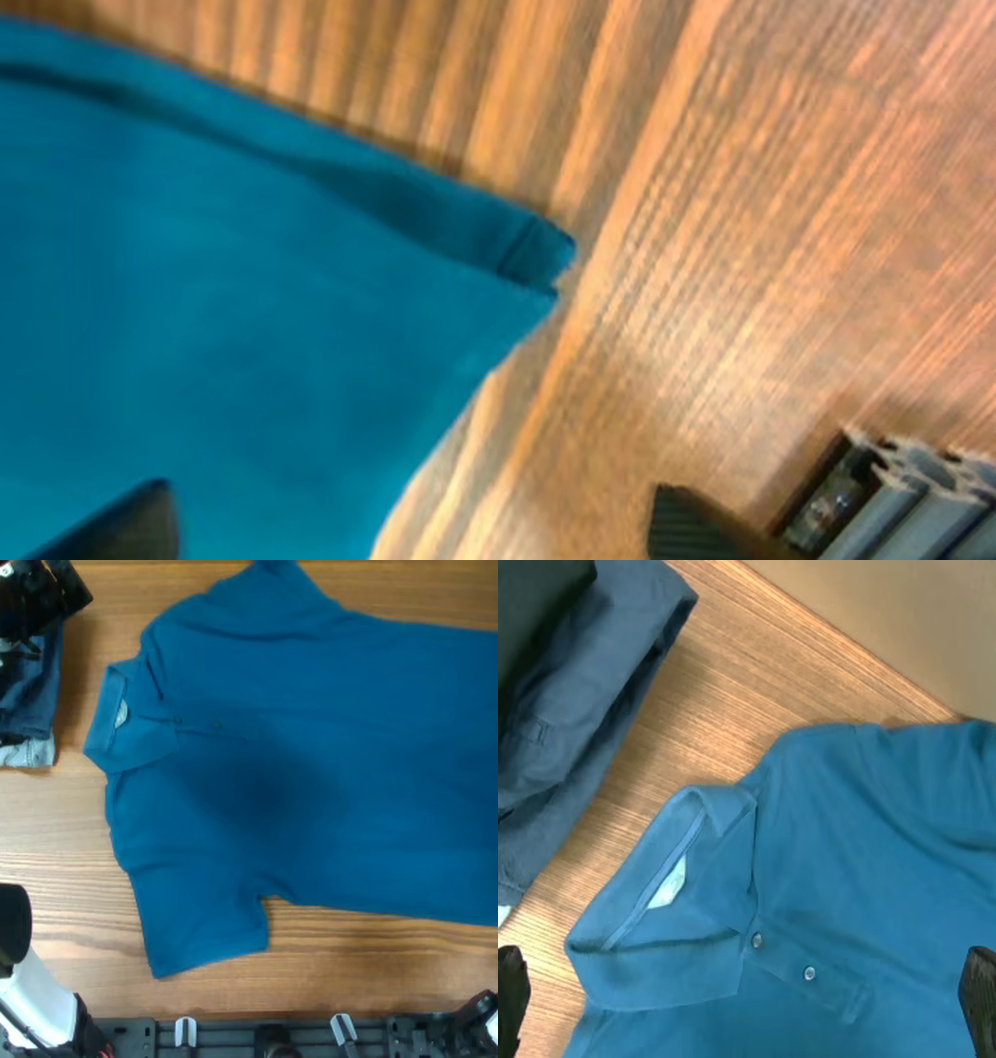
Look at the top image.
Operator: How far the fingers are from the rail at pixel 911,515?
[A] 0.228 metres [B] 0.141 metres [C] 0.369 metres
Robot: B
